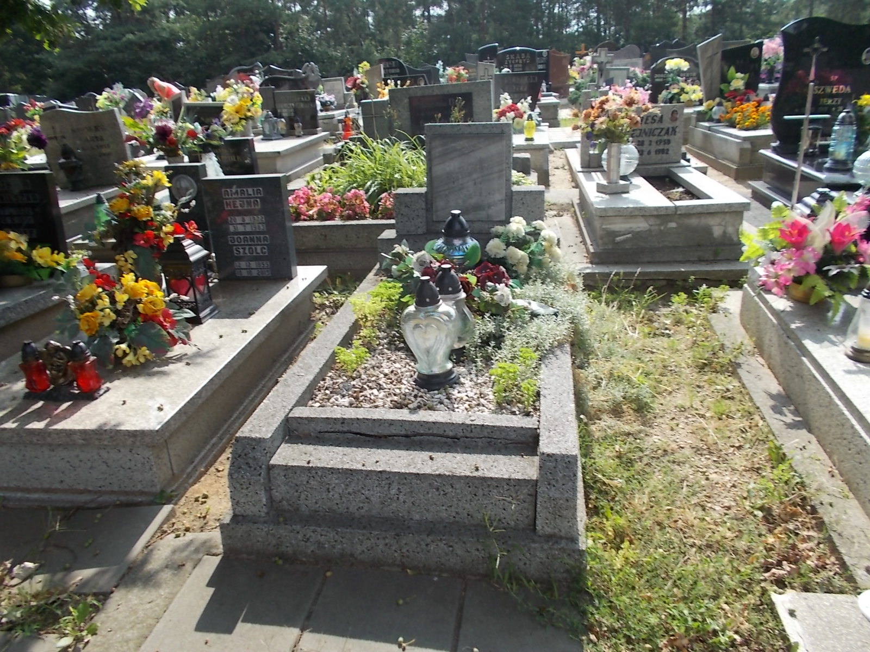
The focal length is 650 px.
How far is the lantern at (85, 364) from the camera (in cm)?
220.4
